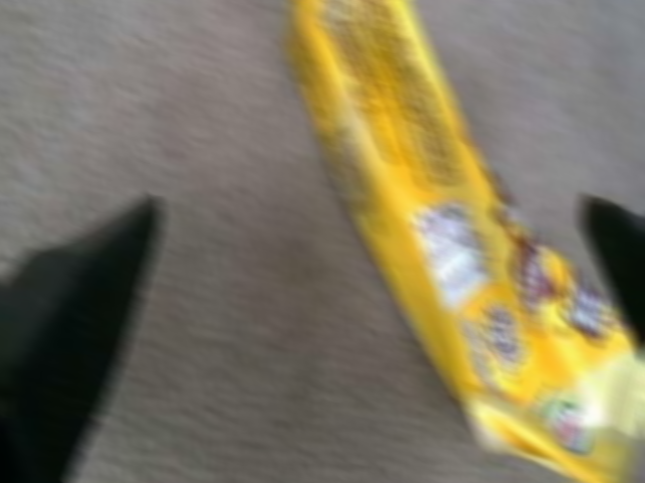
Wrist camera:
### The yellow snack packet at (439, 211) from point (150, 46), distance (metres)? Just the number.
0.113

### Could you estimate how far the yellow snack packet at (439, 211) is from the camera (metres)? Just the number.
0.181

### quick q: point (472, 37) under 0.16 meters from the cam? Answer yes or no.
no

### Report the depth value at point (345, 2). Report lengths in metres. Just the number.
0.151

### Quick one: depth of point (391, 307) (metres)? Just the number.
0.190

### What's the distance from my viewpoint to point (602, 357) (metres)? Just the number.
0.194

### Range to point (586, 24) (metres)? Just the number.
0.270

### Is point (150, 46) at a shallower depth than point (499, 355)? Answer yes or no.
yes

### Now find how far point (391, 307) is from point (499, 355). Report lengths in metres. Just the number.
0.047

